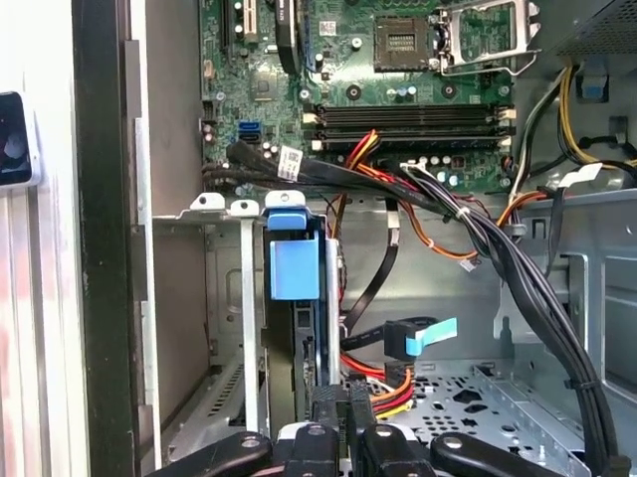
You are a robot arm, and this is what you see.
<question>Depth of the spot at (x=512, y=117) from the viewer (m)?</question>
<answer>0.293 m</answer>
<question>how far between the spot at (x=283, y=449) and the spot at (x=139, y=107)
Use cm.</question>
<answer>14.0 cm</answer>
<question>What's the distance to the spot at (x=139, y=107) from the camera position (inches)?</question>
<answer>6.4 in</answer>
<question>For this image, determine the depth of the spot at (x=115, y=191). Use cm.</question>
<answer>15.7 cm</answer>
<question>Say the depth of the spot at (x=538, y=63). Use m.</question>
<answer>0.291 m</answer>
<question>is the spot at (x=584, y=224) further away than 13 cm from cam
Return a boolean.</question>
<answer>true</answer>
